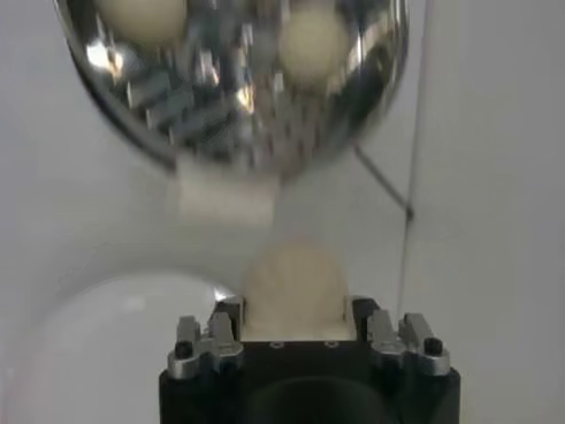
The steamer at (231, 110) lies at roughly 35.8 centimetres from the camera.
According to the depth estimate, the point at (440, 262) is 60.7 centimetres from the camera.
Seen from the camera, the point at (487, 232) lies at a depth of 64.2 centimetres.
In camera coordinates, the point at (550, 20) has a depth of 71.0 centimetres.
